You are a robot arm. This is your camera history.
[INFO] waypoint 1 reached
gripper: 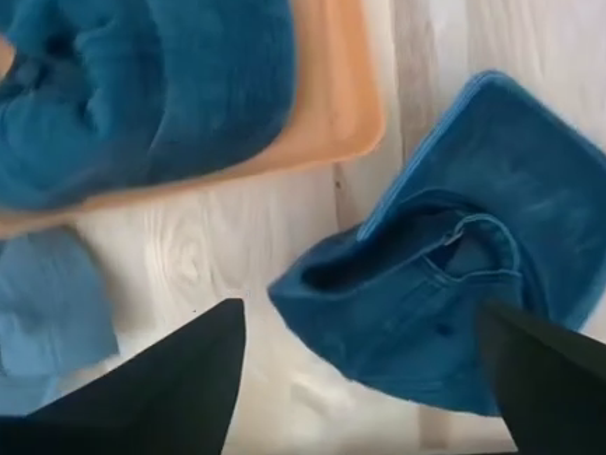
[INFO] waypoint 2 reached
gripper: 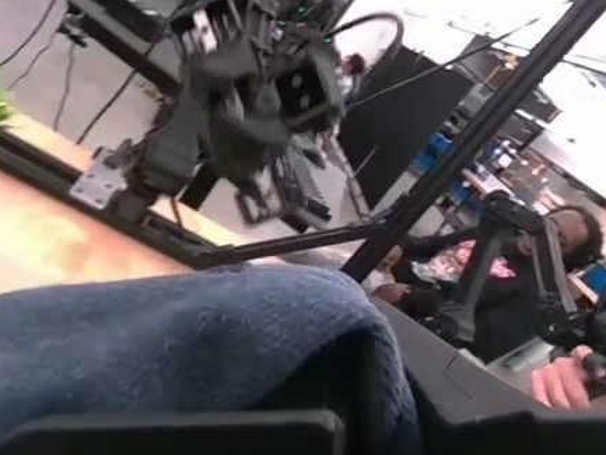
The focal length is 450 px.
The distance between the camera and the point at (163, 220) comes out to 75.9 centimeters.
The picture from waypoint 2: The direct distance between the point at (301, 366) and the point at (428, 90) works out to 488.1 centimeters.
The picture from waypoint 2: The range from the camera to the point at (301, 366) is 6.9 centimeters.
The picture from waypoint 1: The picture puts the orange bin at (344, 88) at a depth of 29.4 centimeters.
